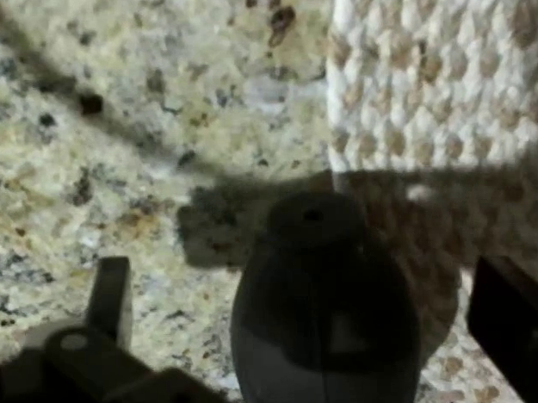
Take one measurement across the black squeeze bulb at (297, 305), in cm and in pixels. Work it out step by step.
True span: about 4.6 cm
Edge pixels: (232, 308), (411, 301)
Span in the image = sqrt((411 - 232)^2 + (308 - 301)^2) = 179 px
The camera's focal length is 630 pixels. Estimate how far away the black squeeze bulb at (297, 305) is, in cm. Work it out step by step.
Distance = focal length * true span / span in the image = 630 * 4.6 / 179 = 16.2 cm
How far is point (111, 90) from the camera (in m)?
0.161
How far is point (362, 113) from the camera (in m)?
0.169
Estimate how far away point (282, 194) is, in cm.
18.4
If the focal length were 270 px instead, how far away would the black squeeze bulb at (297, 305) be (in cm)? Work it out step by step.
Distance = focal length * true span / span in the image = 270 * 4.6 / 179 = 6.9 cm
